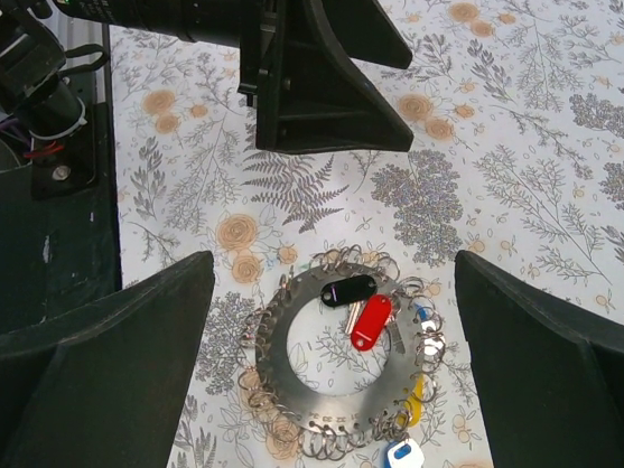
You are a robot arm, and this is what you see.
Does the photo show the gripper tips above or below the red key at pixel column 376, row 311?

Above.

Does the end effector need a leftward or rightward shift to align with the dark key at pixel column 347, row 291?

Right.

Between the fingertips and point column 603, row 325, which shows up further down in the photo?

Point column 603, row 325.

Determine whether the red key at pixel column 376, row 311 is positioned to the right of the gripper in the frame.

Yes.

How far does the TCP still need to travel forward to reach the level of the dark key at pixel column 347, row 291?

10.4 centimetres.

